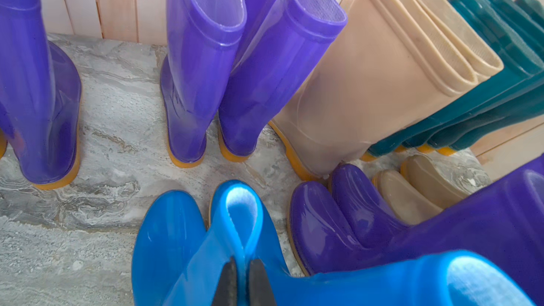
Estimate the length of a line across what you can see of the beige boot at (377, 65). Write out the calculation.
Real size ≈ 25.4 cm
Opposite edges: (285, 145), (431, 20)
Size in pixels = sqrt((431 - 285)^2 + (145 - 20)^2) = 192 px
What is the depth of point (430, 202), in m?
0.397
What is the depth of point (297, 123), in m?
0.400
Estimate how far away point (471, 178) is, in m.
0.557
